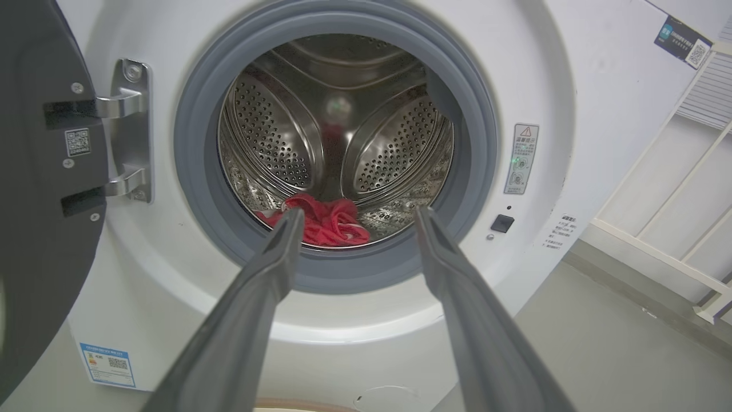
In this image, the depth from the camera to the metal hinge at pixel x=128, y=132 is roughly 262 millimeters.
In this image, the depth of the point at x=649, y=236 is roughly 1633 millimeters.
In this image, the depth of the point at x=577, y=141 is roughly 282 millimeters.
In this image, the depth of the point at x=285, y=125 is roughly 662 millimeters.
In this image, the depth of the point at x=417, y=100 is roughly 655 millimeters.
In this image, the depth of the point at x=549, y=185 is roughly 319 millimeters.
